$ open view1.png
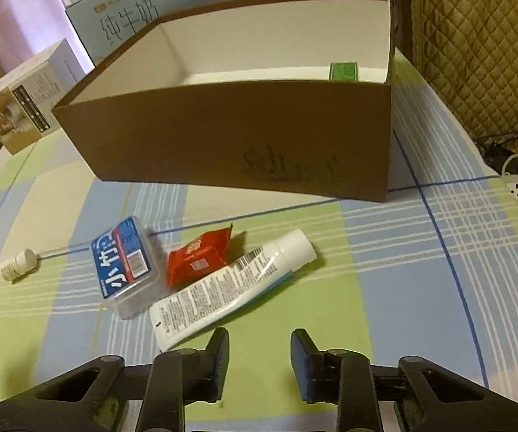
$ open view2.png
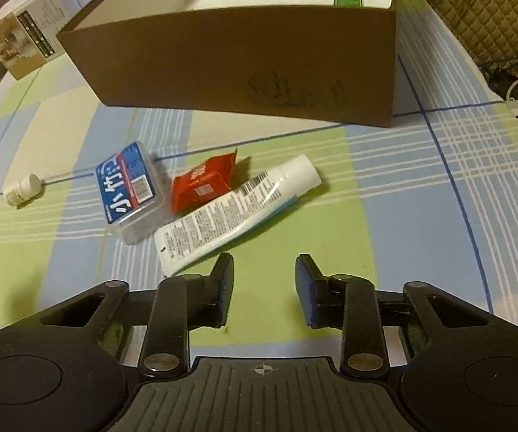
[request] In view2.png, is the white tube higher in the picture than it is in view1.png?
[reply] yes
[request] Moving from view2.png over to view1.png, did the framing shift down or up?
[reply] up
